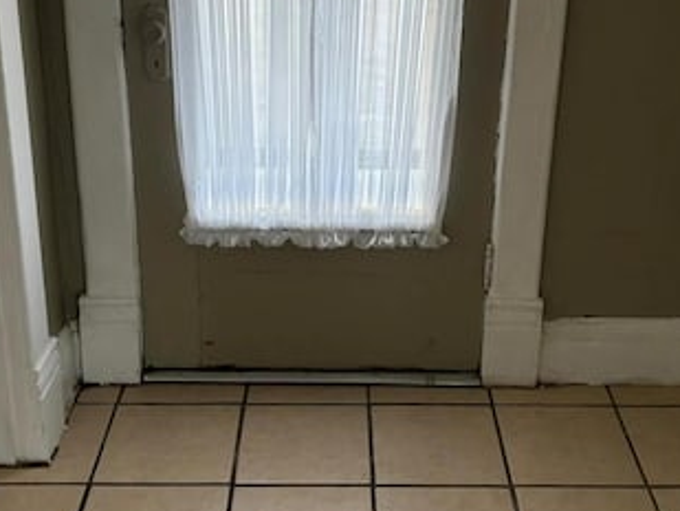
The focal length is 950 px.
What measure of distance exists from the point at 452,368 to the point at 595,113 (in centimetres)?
72

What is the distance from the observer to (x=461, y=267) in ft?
7.26

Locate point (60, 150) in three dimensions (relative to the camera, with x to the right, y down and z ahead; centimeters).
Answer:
(-60, -23, 208)

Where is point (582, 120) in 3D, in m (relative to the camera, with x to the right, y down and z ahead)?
(0.53, -0.30, 2.04)

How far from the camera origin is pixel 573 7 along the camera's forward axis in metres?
1.94

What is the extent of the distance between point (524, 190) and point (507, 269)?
201 mm

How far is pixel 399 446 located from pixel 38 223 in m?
0.90

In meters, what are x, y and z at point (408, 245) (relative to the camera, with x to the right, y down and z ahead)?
(0.16, -0.02, 2.17)

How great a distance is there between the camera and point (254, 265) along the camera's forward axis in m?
2.23

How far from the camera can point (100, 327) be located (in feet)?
7.41

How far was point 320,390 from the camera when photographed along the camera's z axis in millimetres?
2316

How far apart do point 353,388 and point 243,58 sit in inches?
33.4

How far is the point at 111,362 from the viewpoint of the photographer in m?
2.30

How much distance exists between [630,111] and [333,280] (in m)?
0.78

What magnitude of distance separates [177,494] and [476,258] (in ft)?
2.70

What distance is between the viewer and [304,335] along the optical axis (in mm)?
2314

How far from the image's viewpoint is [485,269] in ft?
7.25

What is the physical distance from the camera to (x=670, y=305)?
225 cm
